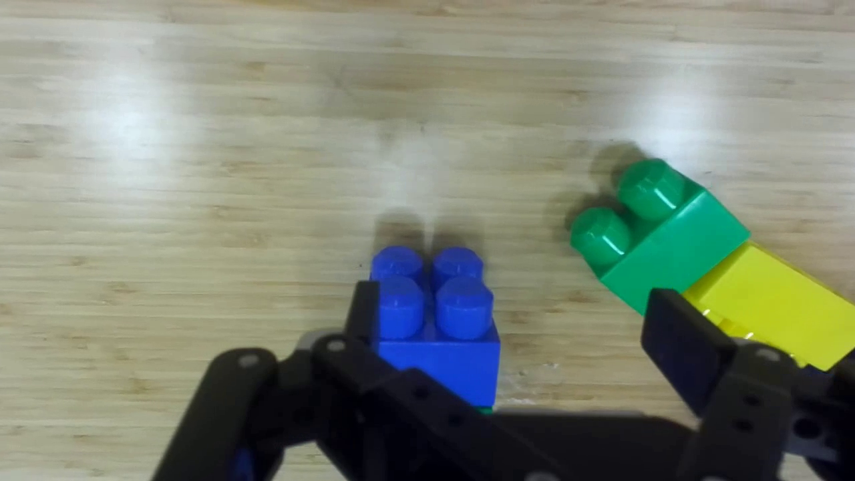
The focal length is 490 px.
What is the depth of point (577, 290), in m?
0.28
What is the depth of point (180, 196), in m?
0.25
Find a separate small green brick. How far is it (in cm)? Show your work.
Pixel: (651, 246)
Edges: (604, 284), (703, 188)
Size in pixels = √((703 − 604)² + (284 − 188)²) = 138 px
Real size ≈ 6.3 cm
Depth = focal length × real size ÷ size in pixels = 490 × 6.3 ÷ 138 = 22.4 cm
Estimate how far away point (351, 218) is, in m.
0.26
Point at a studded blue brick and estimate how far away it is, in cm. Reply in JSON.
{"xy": [437, 335], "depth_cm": 22.5}
